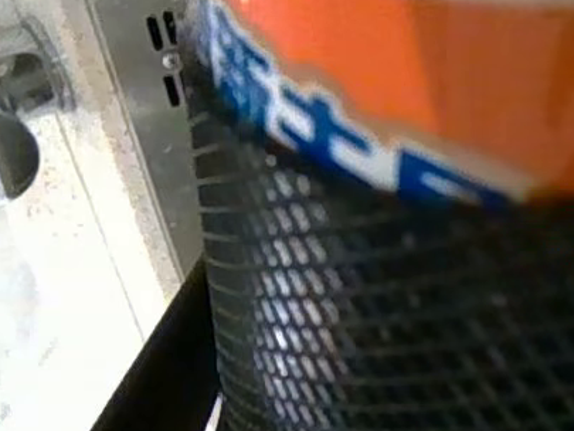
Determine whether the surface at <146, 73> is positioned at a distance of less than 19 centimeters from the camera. No.
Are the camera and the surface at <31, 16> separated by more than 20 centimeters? Yes.
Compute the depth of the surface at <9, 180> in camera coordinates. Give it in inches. 16.9 inches.
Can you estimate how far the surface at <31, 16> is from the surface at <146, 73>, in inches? 2.3 inches.
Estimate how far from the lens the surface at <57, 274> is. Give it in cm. 60.8 centimeters.
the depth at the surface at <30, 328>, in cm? 61.7 centimeters.
